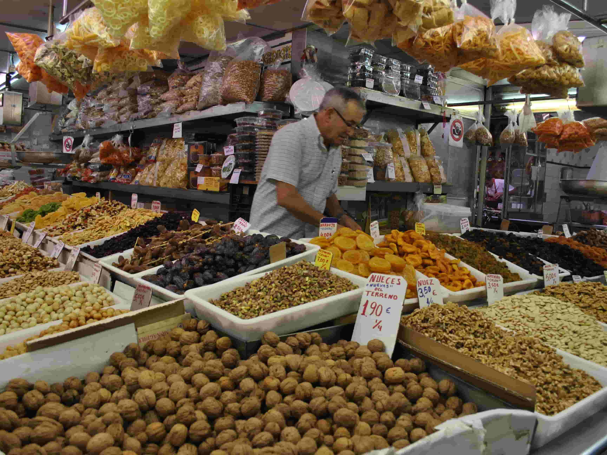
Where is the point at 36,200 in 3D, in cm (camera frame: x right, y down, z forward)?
(-240, -24, 416)

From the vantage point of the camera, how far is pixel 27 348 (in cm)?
113

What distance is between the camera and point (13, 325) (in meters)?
1.60

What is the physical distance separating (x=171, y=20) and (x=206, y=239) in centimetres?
108

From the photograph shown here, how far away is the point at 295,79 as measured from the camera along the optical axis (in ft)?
10.8

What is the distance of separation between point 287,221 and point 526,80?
1.52 metres

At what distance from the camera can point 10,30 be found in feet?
16.2

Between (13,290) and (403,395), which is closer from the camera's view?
(403,395)

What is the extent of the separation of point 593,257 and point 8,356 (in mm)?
3008

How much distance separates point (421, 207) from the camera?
3.79 meters

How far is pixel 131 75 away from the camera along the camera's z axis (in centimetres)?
476

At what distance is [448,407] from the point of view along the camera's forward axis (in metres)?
1.07

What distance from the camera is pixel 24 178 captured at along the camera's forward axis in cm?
644

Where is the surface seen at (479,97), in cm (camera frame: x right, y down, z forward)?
(200, -148, 514)

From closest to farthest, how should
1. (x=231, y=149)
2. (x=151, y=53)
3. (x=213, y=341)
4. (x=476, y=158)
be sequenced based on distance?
1. (x=213, y=341)
2. (x=151, y=53)
3. (x=231, y=149)
4. (x=476, y=158)

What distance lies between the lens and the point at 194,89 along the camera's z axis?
3647 millimetres

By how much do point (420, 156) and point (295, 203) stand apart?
5.62ft

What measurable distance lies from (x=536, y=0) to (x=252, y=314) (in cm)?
304

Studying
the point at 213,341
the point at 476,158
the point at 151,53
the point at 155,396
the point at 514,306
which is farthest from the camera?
the point at 476,158

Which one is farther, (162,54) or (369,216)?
(369,216)

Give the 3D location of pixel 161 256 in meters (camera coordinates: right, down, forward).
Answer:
(-0.65, 0.13, 2.09)

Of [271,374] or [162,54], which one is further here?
[162,54]

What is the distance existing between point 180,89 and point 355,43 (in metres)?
2.41
